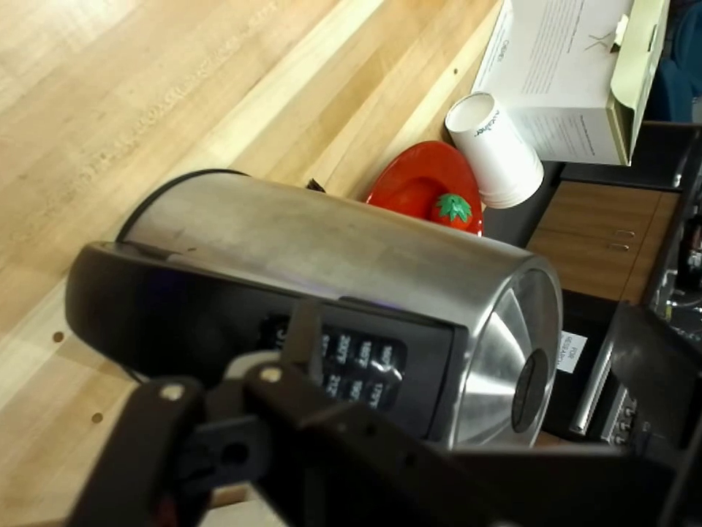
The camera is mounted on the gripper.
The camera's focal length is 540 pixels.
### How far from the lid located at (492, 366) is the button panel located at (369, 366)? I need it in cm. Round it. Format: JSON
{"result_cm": 6}

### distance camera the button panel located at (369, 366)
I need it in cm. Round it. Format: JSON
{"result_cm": 17}

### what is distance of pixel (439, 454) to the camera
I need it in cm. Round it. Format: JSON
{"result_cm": 9}

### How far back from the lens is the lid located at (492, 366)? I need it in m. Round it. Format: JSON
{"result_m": 0.21}

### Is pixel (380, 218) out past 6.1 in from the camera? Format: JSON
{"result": true}

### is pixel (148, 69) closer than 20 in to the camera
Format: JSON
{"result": true}

